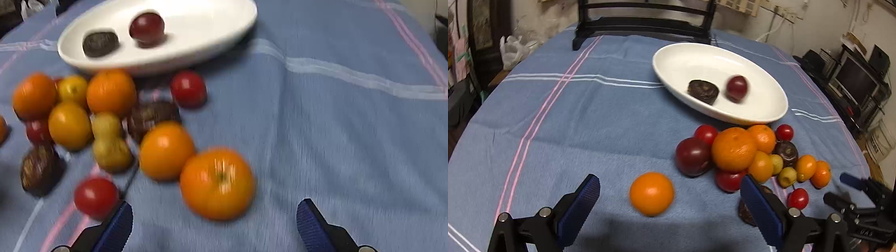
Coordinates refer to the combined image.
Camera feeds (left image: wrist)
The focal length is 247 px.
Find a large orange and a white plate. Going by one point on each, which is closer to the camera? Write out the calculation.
Large orange: at (217, 184), depth ≈ 13.1 cm
White plate: at (214, 17), depth ≈ 31.5 cm
Depths: 13.1 < 31.5
Answer: large orange
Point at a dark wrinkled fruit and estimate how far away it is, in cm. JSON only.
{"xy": [100, 44], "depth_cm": 25.0}
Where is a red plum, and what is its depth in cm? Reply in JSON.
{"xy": [147, 27], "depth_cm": 25.0}
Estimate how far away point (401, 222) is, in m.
0.129
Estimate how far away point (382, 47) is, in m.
0.275
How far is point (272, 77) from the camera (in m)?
0.225
